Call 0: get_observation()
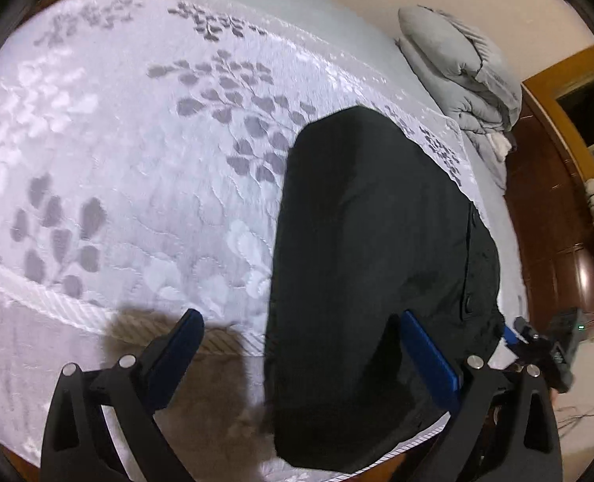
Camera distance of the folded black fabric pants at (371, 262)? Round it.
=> ~5 inches
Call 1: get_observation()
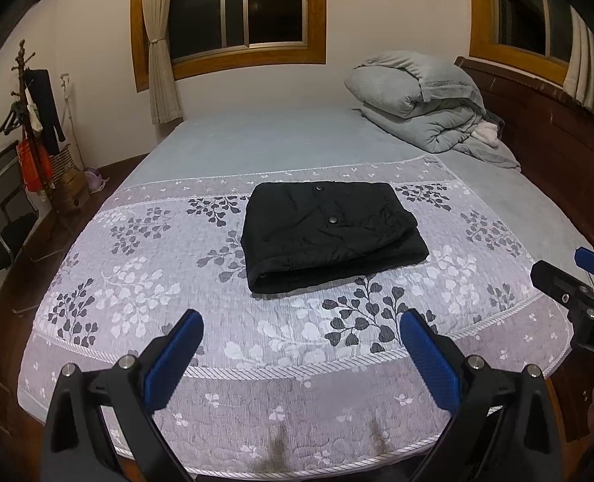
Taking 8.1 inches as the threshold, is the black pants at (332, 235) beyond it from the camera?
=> yes
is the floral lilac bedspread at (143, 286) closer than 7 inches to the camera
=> no
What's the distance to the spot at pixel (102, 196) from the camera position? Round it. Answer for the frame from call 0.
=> ~5 inches
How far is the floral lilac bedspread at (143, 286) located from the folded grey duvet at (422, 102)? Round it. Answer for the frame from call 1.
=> ~48 inches
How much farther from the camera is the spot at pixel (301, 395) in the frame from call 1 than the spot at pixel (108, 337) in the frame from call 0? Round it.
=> 7 inches
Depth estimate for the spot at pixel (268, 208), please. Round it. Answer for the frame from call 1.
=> ~17 inches
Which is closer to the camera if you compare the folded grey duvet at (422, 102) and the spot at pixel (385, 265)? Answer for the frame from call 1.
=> the spot at pixel (385, 265)
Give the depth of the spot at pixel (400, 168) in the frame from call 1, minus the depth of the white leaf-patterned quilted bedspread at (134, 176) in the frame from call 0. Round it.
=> 25 inches
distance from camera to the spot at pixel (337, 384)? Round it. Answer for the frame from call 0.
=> ~4 inches
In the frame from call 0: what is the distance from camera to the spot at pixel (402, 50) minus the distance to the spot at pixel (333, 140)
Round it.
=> ~27 inches
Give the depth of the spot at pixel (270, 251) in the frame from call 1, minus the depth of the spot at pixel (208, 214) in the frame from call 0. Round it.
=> 8 inches
